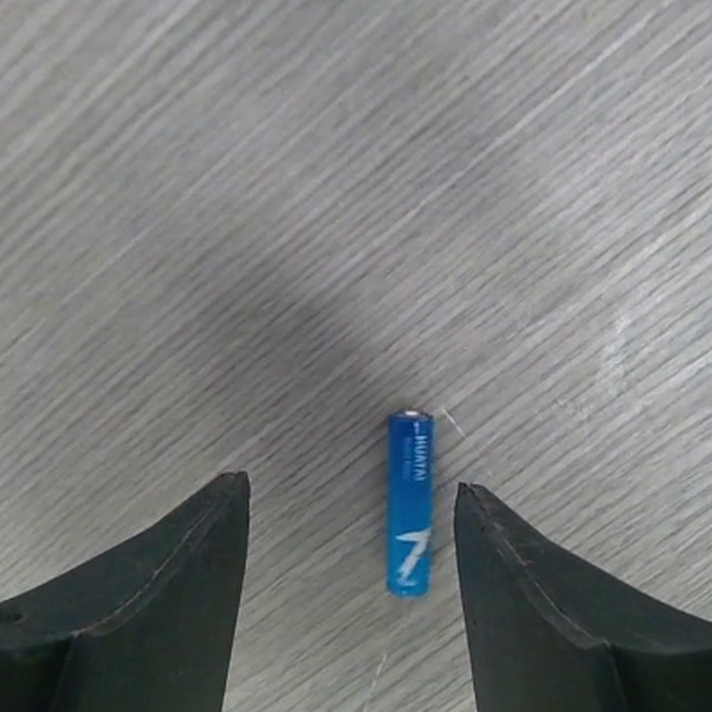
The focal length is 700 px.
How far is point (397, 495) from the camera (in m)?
0.162
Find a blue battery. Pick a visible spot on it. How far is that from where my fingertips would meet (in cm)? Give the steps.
Where the fingertips would meet: pixel (349, 498), depth ~ 14.9 cm
Blue battery: pixel (408, 428), depth ~ 15.9 cm
Ahead = object depth - fingertip depth = 15.9 - 14.9 = 1.0 cm
Right of the fingertips ~ 1.3 cm
Down from the fingertips ~ -1.5 cm
Distance = sqrt(ahead**2 + right**2 + down**2) = sqrt(1.0**2 + 1.3**2 + (-1.5)**2) = 2.2 cm
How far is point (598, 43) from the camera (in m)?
0.148
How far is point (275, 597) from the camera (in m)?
0.173
